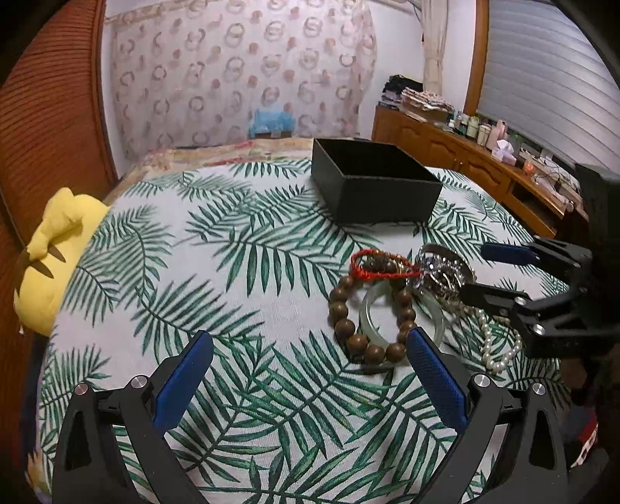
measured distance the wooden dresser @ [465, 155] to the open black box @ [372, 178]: 54.9 inches
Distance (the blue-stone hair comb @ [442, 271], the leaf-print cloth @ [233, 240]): 7.7 inches
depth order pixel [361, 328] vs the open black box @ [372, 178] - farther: the open black box @ [372, 178]
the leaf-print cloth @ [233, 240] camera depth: 8.7 inches
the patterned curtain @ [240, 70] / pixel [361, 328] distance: 82.9 inches
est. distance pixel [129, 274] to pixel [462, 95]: 89.6 inches
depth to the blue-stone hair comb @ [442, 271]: 7.5 inches
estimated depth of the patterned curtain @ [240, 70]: 54.8 inches
